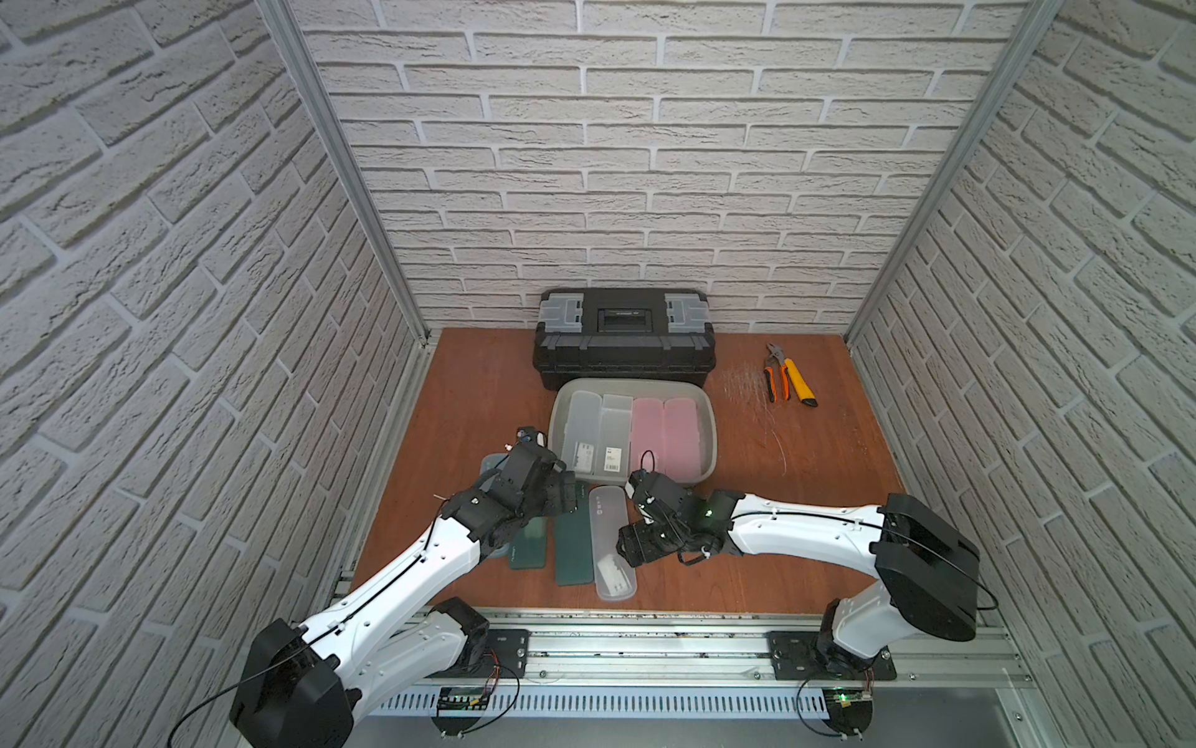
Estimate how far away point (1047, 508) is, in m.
0.701
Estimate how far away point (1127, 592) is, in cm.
59.4
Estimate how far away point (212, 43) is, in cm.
60.6
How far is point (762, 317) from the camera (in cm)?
123.7
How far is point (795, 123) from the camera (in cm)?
85.1
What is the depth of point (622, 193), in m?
0.963
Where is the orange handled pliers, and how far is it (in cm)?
(777, 356), 118.2 cm
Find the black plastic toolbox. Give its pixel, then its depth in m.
(589, 333), 0.987 m
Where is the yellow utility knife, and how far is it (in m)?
(806, 397), 1.090 m
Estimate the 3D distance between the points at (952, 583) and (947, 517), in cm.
58.3
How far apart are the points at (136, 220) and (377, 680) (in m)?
0.580
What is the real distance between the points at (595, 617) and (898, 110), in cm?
108.5
